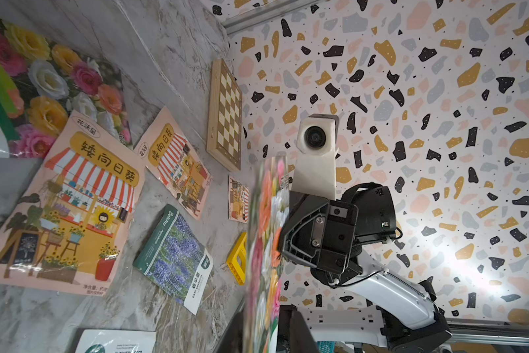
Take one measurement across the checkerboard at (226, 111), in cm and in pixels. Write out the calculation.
Physical span: about 23.8 cm
Edge pixels: (223, 164), (229, 70)
Apparent span = sqrt((229 - 223)^2 + (164 - 70)^2) = 94 px
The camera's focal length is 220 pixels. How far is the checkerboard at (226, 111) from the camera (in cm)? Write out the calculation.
Distance from the camera = focal length * physical span / apparent span = 220 * 23.8 / 94 = 55.7 cm
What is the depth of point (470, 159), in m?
0.648
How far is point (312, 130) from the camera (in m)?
0.211
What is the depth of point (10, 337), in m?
0.184
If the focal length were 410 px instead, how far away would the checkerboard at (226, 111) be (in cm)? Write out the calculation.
Distance from the camera = focal length * physical span / apparent span = 410 * 23.8 / 94 = 103.8 cm
